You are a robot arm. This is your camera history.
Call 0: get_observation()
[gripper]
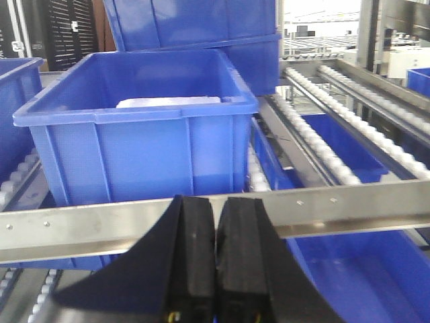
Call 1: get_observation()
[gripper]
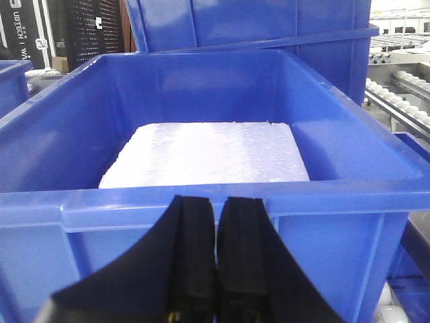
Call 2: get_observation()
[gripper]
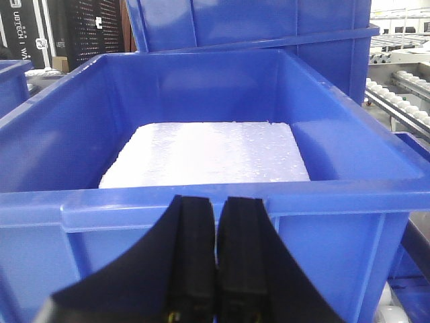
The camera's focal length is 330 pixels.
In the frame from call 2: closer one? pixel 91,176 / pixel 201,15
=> Pixel 91,176
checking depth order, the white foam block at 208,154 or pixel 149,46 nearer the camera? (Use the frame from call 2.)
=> The white foam block at 208,154
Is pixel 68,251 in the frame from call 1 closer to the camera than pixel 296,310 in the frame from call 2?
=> No
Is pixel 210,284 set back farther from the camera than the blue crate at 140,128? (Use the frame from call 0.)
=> No
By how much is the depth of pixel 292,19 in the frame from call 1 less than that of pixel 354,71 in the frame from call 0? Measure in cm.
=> 86.3 centimetres
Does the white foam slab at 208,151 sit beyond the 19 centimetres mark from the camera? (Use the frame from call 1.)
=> Yes
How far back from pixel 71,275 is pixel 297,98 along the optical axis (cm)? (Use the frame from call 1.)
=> 24.0 centimetres
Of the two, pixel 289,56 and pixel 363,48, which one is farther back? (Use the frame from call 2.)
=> Pixel 363,48
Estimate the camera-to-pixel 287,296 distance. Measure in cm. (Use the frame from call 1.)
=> 7.3 centimetres
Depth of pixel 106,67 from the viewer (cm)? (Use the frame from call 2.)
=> 59.9 centimetres
